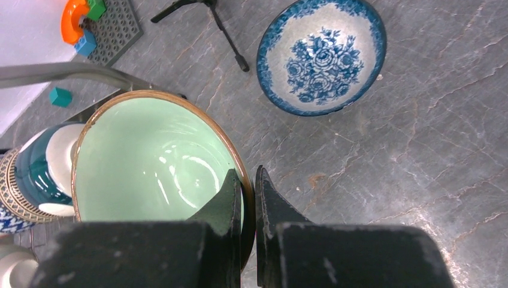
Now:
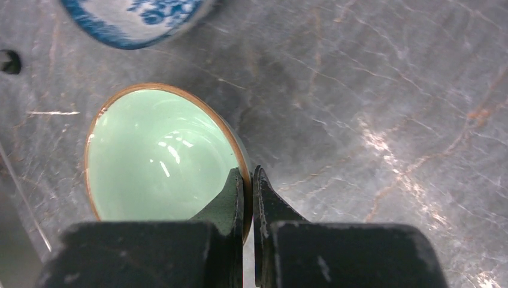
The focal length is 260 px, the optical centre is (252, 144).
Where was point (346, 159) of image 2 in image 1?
[431, 205]
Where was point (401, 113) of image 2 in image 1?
[478, 175]
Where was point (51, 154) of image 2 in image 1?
hidden
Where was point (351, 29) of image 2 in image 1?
[441, 114]
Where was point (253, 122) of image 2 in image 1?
[357, 166]
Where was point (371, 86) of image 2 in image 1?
[454, 153]
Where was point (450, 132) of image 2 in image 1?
out of view
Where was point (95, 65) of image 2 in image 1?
[241, 112]
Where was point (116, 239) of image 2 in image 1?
on the gripper
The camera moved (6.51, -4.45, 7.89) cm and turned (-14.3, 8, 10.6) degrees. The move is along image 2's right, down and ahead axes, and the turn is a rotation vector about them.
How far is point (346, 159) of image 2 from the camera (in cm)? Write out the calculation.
Match in image 1: (431, 205)
Lens distortion: small
Without the rotation = (431, 205) rotated by (14.3, -8, -10.6) degrees = (382, 110)
Disparity in y = 110 - 159 = -49 px
Pixels from centre = 110 - 144 = -34 px
Depth = (focal length · move down - pixels from centre · move ahead) / disparity = (260 · (-4.45) - (-34) · 7.89) / (-49) = (-1157 - (-268.26)) / (-49) = -888.74 / (-49) = 18.1 cm
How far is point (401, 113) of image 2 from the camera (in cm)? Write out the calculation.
Match in image 1: (478, 175)
Lens distortion: small
Without the rotation = (478, 175) rotated by (14.3, -8, -10.6) degrees = (420, 75)
Disparity in y = 75 - 113 = -38 px
Pixels from centre = 75 - 144 = -69 px
Depth = (focal length · move down - pixels from centre · move ahead) / disparity = (260 · (-4.45) - (-69) · 7.89) / (-38) = (-1157 - (-544.41)) / (-38) = -612.59 / (-38) = 16.1 cm
